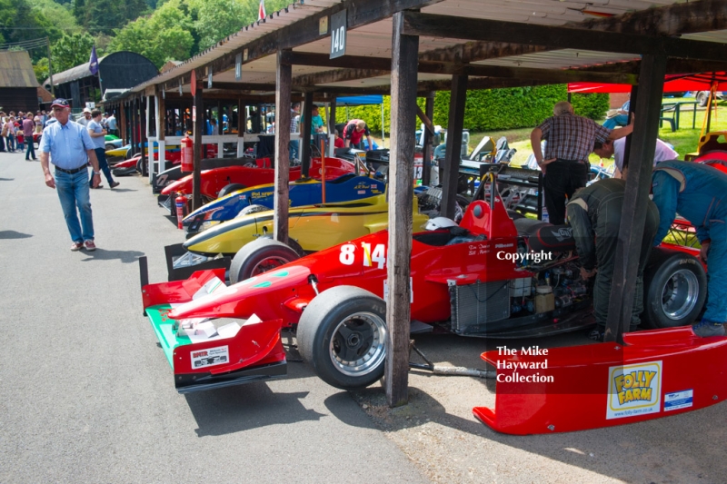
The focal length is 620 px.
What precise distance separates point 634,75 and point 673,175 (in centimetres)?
277

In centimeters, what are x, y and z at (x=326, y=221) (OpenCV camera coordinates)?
(-45, -26, 759)

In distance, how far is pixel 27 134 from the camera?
27609 mm

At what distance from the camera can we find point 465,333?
17.3ft

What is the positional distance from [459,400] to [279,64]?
4075 mm

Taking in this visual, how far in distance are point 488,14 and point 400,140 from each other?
4.94 ft

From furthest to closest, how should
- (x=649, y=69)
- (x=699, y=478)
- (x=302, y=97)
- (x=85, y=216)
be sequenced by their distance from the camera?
1. (x=302, y=97)
2. (x=85, y=216)
3. (x=649, y=69)
4. (x=699, y=478)

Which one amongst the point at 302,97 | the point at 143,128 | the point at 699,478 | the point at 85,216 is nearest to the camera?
the point at 699,478

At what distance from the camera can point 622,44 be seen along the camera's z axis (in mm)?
4688

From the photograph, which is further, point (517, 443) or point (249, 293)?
point (249, 293)

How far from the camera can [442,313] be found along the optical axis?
5.52 metres

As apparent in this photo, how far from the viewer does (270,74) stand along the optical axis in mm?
11062

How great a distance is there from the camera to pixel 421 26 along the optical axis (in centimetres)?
408

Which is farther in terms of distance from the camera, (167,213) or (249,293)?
(167,213)

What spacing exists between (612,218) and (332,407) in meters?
2.82

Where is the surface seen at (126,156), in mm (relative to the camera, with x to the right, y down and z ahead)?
(-8771, -3165, 22828)

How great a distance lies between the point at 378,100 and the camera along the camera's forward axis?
64.2ft

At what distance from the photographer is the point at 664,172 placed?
5117mm

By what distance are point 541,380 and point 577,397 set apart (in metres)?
0.32

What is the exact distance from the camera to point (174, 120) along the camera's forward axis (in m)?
24.0

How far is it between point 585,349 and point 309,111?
8.45 metres

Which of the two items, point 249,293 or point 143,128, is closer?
point 249,293

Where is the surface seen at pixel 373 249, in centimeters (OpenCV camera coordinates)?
(9, 6, 547)
